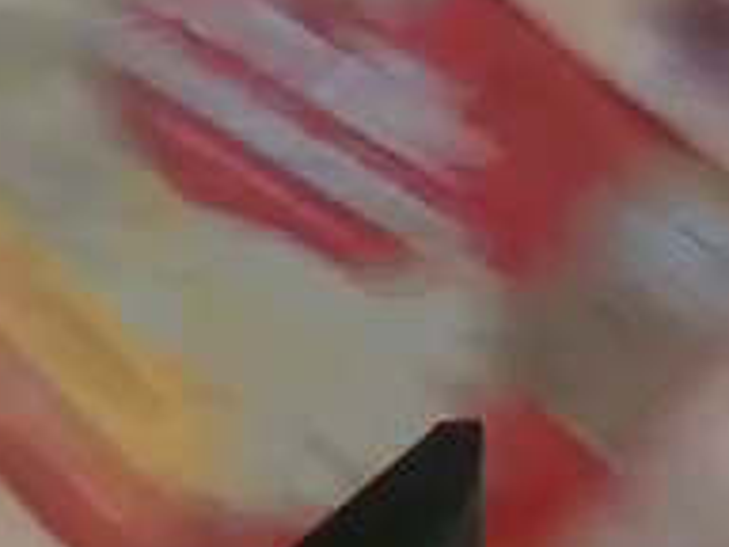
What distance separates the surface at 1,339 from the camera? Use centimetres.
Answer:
19.3
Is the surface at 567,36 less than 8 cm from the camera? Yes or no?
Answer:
No.
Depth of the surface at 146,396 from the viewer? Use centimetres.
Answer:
18.8
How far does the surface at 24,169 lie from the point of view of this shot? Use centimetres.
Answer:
19.9
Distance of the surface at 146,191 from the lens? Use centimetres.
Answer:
19.5
